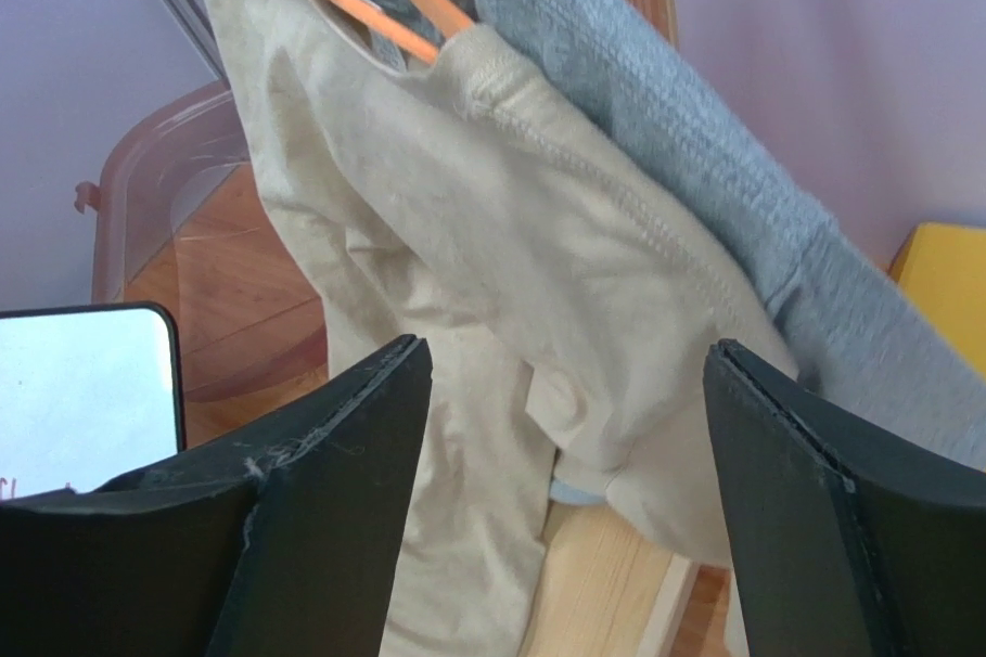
[request] Give the straight-line distance between the grey t-shirt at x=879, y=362 and the tool tip. (in cm)
[reply] 10.8 centimetres away.
